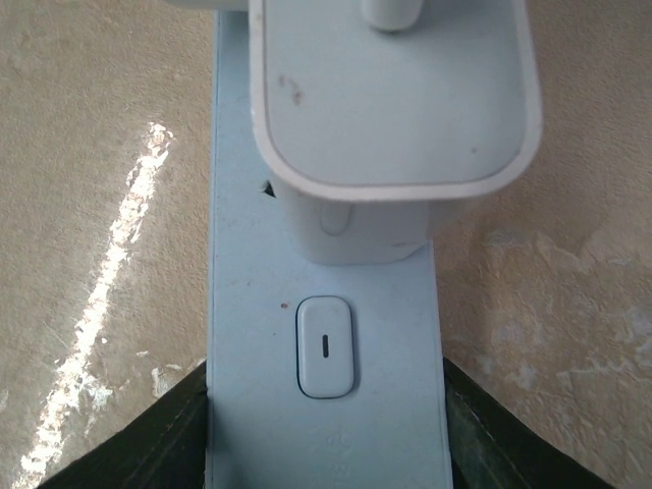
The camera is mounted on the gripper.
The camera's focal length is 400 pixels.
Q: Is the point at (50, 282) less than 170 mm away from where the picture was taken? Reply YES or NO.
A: YES.
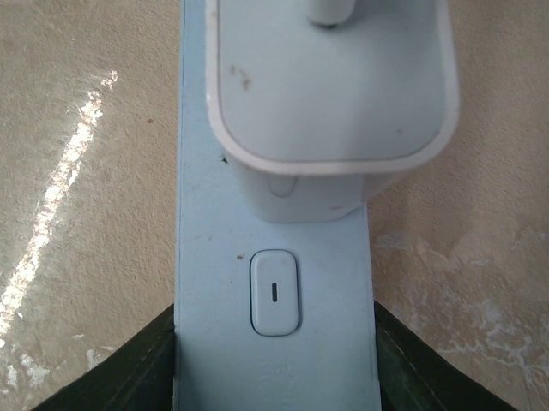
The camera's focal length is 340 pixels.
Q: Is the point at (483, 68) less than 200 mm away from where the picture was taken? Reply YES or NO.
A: YES.
